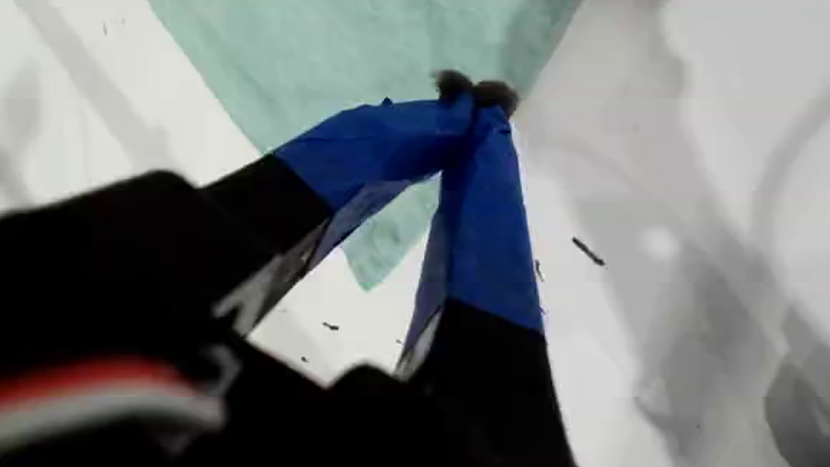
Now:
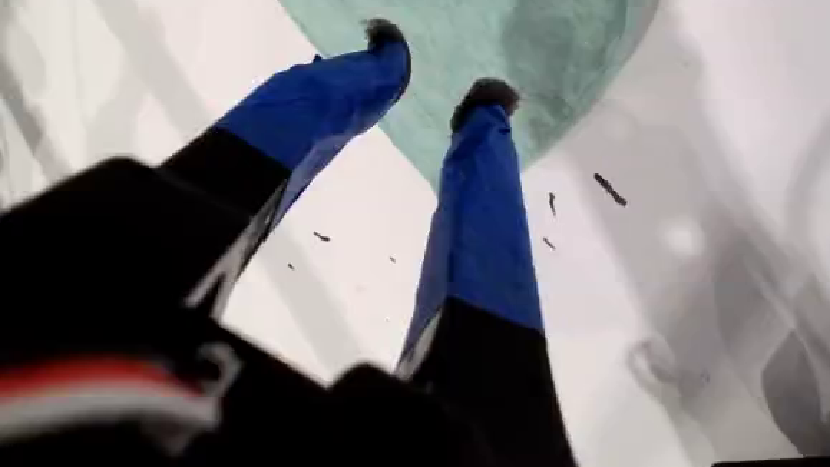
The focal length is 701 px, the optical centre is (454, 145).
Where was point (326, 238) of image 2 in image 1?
[335, 327]
